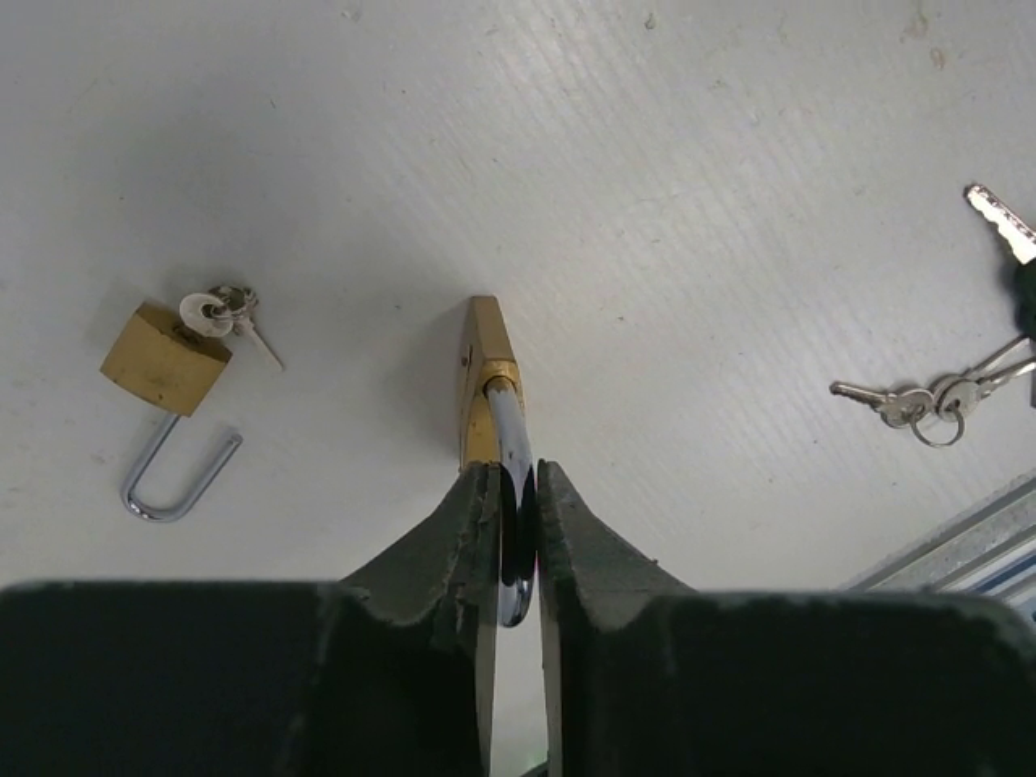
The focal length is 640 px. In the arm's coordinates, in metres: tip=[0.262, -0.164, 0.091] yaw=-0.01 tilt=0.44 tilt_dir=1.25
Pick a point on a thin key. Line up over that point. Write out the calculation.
Thin key: pixel (983, 201)
Going straight down, the gripper lands at: (507, 419)
Offset right in the picture ~ 0.169 m
Offset up in the picture ~ 0.046 m
Picture right, in the arm's axes = (cos(yaw), sin(yaw)) = (cos(-0.01), sin(-0.01)) = (1.000, -0.010)
Picture up, in the arm's axes = (-sin(yaw), cos(yaw)) = (0.010, 1.000)
Move = offset right * picture right + offset up * picture up = 0.169 * (1.000, -0.010) + 0.046 * (0.010, 1.000) = (0.169, 0.044) m
Target = tip + move = (0.262, -0.164) + (0.169, 0.044) = (0.431, -0.120) m
Length of the move = sqrt(0.169**2 + 0.044**2) = 0.175 m
Lined up already (within 0.02 m)? 0.175 >= 0.02, so no
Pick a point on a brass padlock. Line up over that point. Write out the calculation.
Brass padlock: pixel (167, 365)
Going straight down, the gripper lands at: (507, 419)
Offset right in the picture ~ -0.100 m
Offset up in the picture ~ 0.005 m
Picture right, in the arm's axes = (cos(yaw), sin(yaw)) = (cos(-0.01), sin(-0.01)) = (1.000, -0.010)
Picture up, in the arm's axes = (-sin(yaw), cos(yaw)) = (0.010, 1.000)
Move = offset right * picture right + offset up * picture up = -0.100 * (1.000, -0.010) + 0.005 * (0.010, 1.000) = (-0.100, 0.006) m
Target = tip + move = (0.262, -0.164) + (-0.100, 0.006) = (0.162, -0.158) m
Length of the move = sqrt((-0.100)**2 + 0.006**2) = 0.100 m
Lined up already (within 0.02 m)? 0.100 >= 0.02, so no
